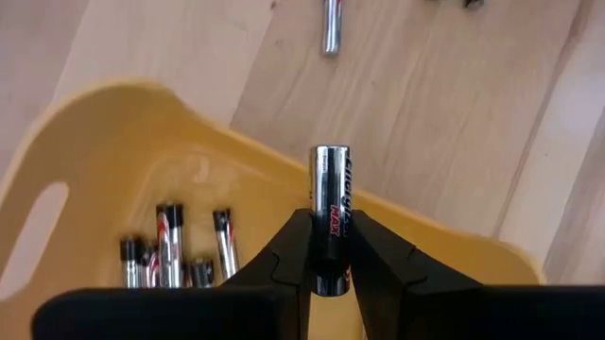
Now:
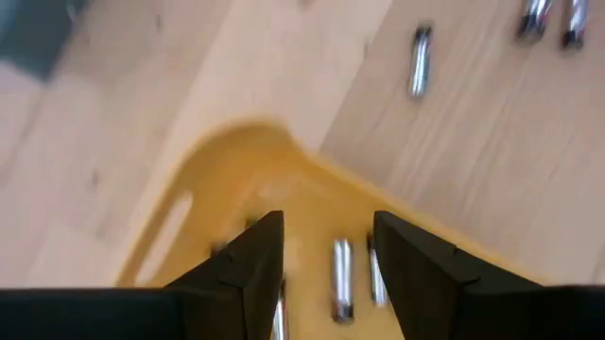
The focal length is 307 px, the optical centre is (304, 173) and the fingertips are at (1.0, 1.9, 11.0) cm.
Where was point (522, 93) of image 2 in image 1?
[433, 50]
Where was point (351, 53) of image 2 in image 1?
[258, 10]
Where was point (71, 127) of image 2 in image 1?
out of view
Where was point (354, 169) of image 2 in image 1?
[271, 139]
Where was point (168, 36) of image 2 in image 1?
out of view
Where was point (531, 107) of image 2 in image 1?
[442, 63]
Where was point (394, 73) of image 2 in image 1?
[306, 31]
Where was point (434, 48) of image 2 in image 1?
[345, 3]
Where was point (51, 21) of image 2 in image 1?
out of view
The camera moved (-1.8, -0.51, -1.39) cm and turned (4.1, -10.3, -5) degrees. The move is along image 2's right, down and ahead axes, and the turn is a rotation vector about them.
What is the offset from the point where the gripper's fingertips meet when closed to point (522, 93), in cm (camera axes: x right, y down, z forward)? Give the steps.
Same point in image 1: (433, 50)
Lens distortion: small
Without the rotation = (433, 50) rotated by (-4.1, 10.3, 5) degrees = (510, 79)
Parallax in y = 79 - 93 = -14 px
Pixels from centre = 79 - 173 = -94 px
Depth = (focal length · move down - pixels from centre · move ahead) / parallax = (307 · (-0.51) - (-94) · (-1.39)) / (-14) = (-156.57 - 130.66) / (-14) = -287.23 / (-14) = 20.5 cm
Right of the camera ≈ 14.7 cm
Down from the camera ≈ -5.4 cm
From the fingertips = (right, down, depth) - fingertips = (14.7, -5.4, 20.5) - (1.0, 1.9, 11.0) = (13.7, -7.3, 9.5) cm
Between the fingers? no
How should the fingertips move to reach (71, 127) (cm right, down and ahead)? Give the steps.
Same point in image 1: out of view, so can't triangulate
Estimated depth ≈ 21.0 cm
Right of the camera ≈ -16.2 cm
Down from the camera ≈ -3.2 cm
From the fingertips = (right, down, depth) - fingertips = (-16.2, -3.2, 21.0) - (1.0, 1.9, 11.0) = (-17.2, -5.1, 10.0) cm
Between the fingers? no
